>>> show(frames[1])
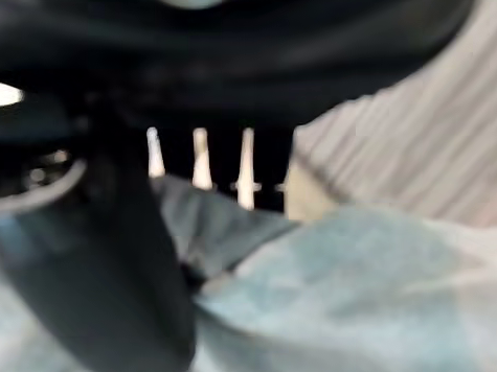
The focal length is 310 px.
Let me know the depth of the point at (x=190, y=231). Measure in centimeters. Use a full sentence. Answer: The point at (x=190, y=231) lies at roughly 11.0 cm from the camera.
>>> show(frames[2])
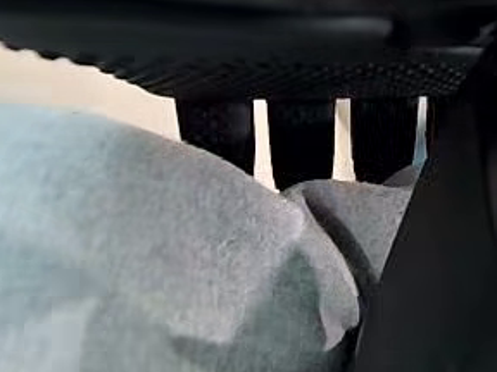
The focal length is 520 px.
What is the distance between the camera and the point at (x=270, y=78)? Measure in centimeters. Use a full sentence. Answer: In camera coordinates, the point at (x=270, y=78) has a depth of 8.2 cm.
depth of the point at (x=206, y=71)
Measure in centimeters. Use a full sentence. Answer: The point at (x=206, y=71) appears at a camera distance of 7.9 cm.
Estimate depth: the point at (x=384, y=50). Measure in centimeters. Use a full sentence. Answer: The estimated depth of the point at (x=384, y=50) from the camera is 6.6 cm.
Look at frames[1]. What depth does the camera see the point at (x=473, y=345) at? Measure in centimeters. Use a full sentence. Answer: The image puts the point at (x=473, y=345) at a depth of 10.8 cm.
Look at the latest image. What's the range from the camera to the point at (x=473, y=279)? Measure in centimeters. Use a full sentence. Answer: The distance between the camera and the point at (x=473, y=279) comes out to 6.6 cm.
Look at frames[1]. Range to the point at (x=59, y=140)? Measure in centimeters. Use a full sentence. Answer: The camera depth at the point at (x=59, y=140) is 5.9 cm.
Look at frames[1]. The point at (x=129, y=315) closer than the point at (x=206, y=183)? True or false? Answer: true
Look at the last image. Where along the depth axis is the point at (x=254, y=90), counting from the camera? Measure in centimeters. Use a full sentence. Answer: Judging by eye, the point at (x=254, y=90) is 8.4 cm from the camera.
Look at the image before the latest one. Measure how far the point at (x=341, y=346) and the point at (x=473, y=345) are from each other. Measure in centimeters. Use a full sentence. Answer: Between the point at (x=341, y=346) and the point at (x=473, y=345), the distance is 4.3 cm.
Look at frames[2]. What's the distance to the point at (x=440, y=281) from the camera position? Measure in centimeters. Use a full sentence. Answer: Measured from the camera, the point at (x=440, y=281) is 7.2 cm away.
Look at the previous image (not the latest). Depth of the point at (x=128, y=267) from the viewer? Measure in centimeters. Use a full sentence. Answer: The distance between the camera and the point at (x=128, y=267) comes out to 6.6 cm.
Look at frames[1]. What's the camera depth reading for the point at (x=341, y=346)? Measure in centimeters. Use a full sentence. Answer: The camera depth at the point at (x=341, y=346) is 10.6 cm.
